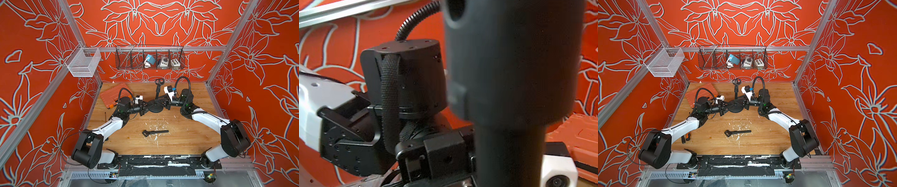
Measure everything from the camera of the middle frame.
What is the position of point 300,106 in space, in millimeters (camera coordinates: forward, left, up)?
(290, 146, -16)

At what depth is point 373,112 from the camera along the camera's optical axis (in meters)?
0.265

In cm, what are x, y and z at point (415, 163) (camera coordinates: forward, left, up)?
(17.9, 2.3, -4.8)

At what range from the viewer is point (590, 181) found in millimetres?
434

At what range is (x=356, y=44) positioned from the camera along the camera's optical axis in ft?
2.217

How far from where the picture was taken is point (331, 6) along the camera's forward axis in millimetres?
641

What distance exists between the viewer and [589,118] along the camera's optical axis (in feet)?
1.822

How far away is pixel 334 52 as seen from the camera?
0.687 meters

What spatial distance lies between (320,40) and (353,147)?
1.613 ft

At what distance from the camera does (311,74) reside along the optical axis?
31.5 centimetres

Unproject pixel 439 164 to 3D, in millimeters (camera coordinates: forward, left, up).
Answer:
(173, 6, -48)

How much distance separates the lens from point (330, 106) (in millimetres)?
281

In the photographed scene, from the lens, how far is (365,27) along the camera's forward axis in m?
0.663
